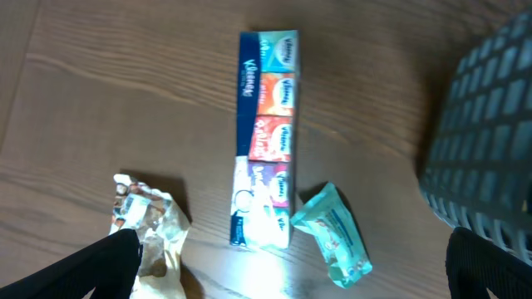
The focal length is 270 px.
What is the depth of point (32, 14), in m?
0.42
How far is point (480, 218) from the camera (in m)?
0.21
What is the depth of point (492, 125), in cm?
21.8
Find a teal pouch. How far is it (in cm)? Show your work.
Pixel: (324, 218)
Edge pixels: (310, 200), (363, 275)
Size in pixels = √((363 − 310)² + (275 − 200)²) = 92 px
Real size ≈ 12.1 cm
Distance = focal length × real size / size in pixels = 270 × 12.1 / 92 = 35.5 cm
